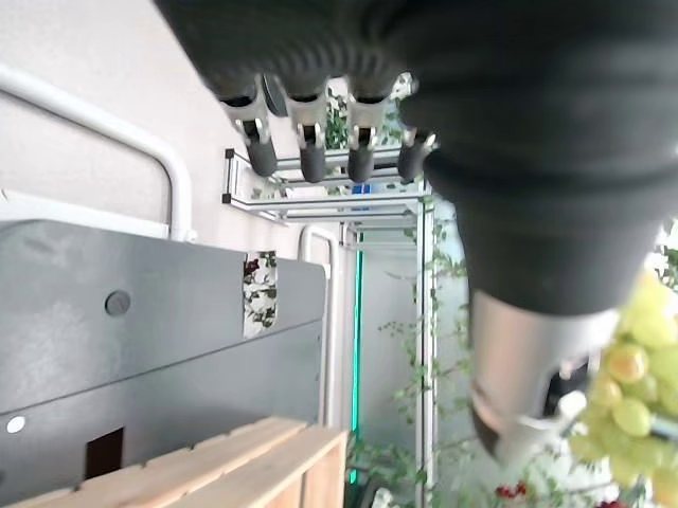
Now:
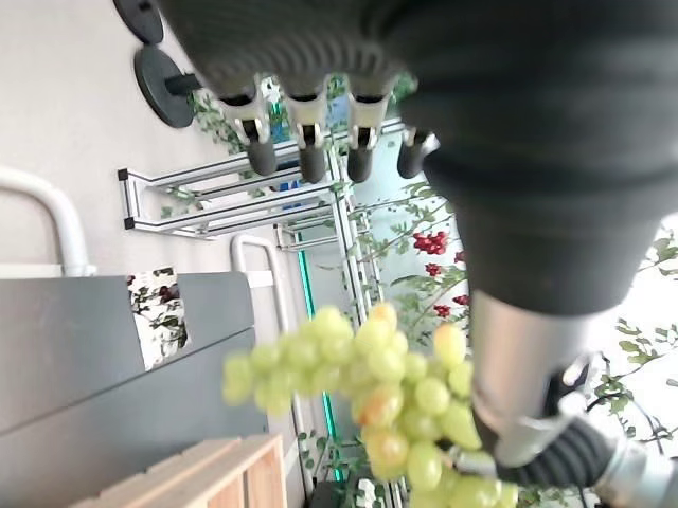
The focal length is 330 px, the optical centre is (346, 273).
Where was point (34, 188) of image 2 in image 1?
[160, 154]
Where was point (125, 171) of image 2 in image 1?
[232, 151]
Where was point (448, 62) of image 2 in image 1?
on the gripper
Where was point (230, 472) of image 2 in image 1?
[311, 456]
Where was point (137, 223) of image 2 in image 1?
[233, 200]
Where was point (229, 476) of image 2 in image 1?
[311, 460]
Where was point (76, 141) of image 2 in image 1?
[198, 116]
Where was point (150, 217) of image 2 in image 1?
[244, 196]
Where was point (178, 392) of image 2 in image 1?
[260, 366]
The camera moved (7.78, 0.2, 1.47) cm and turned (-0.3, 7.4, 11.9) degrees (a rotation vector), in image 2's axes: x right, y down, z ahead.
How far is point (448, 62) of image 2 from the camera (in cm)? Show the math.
Same point in image 1: it moves with the camera, so can't triangulate
Depth by eye ~ 5.4 cm
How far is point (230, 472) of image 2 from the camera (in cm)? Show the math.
Same point in image 1: (311, 456)
Lens distortion: small
Corrected for the turn = (311, 456) rotated by (0.3, -7.4, -11.9) degrees = (307, 464)
Parallax in x = 307 - 230 = 77 px
Pixels from centre = 307 - 346 = -39 px
Depth = (focal length * move right - pixels from centre * move ahead) / parallax = (330 * 7.78 - (-39) * 1.47) / 77 = (2567.4 - (-57.33)) / 77 = 2624.73 / 77 = 34.1 cm
